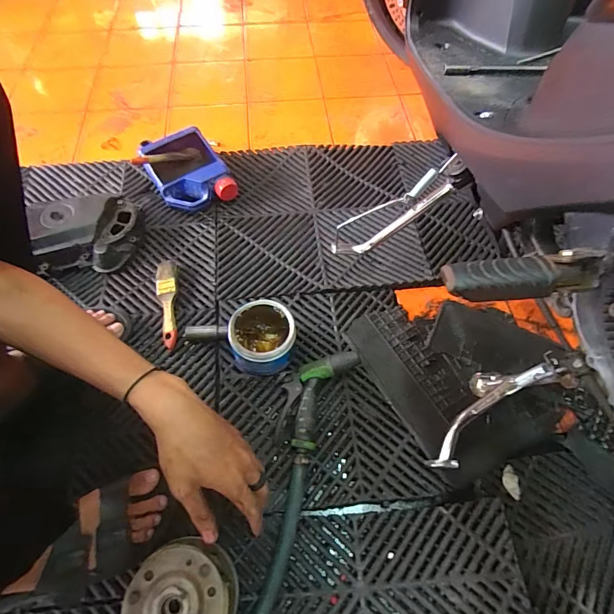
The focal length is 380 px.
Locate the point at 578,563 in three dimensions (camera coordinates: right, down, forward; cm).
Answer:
(35.8, 33.8, 50.5)

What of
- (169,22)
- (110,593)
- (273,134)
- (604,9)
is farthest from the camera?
(169,22)

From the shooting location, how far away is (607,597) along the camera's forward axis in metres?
0.487

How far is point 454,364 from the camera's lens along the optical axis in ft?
2.079

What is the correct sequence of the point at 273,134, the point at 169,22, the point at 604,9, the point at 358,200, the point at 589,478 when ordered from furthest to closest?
1. the point at 169,22
2. the point at 273,134
3. the point at 358,200
4. the point at 589,478
5. the point at 604,9

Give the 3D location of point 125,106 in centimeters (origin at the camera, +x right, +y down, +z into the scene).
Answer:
(-45.0, -49.6, 95.0)

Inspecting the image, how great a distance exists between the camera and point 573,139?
29.0cm

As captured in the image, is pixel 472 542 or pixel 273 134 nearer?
pixel 472 542

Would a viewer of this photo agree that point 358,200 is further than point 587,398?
Yes

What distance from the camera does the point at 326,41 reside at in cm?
112.3

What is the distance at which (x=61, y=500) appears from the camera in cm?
51.2

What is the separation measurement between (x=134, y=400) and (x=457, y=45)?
2.403ft

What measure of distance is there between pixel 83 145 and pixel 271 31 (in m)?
0.655

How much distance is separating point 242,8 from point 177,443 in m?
1.341

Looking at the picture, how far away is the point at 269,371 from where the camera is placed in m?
0.606

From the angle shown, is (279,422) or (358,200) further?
(358,200)

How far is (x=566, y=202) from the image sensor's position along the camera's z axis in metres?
0.291

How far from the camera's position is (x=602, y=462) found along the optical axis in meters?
0.559

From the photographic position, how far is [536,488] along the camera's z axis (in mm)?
550

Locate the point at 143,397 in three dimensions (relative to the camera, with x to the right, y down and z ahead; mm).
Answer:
(-152, 85, 358)

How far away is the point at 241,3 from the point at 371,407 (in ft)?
4.270

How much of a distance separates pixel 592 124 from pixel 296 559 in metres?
0.564

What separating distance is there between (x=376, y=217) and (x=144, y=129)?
0.582m
